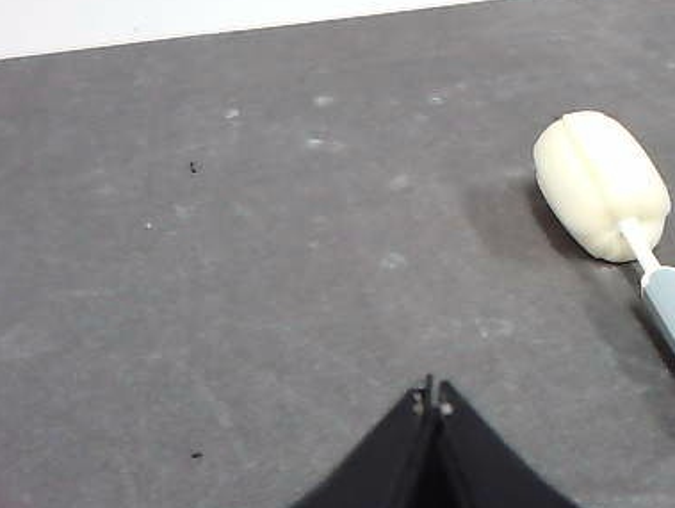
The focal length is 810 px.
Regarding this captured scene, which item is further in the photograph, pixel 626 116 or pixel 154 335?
pixel 626 116

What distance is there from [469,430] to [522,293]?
0.26 m

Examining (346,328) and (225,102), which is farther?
(225,102)

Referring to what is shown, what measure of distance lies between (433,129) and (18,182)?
256mm

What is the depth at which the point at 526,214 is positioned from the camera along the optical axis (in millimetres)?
419

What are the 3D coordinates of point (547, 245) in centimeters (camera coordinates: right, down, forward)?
(10.4, -0.4, 39.2)

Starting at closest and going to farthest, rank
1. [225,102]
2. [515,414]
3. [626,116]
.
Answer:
[515,414]
[626,116]
[225,102]

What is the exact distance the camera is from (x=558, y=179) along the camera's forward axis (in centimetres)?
37.9

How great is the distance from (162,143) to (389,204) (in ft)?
0.58

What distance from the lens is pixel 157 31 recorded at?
736 millimetres

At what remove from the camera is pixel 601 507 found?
10.04 inches

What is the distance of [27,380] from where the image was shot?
34.7 cm

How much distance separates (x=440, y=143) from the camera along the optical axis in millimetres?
506

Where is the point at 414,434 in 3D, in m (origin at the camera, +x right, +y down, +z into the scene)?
(0.010, 0.024, 0.109)

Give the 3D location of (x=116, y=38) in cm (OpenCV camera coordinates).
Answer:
(-19.1, -18.9, 73.5)

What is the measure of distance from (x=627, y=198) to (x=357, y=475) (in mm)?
292

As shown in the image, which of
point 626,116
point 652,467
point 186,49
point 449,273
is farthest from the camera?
point 186,49

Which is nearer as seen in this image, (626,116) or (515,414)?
(515,414)

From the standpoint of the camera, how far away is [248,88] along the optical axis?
2.020 ft

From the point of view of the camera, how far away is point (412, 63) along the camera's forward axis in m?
0.64

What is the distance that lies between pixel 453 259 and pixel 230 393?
129 mm

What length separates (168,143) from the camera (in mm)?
544

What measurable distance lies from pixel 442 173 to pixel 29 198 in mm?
239
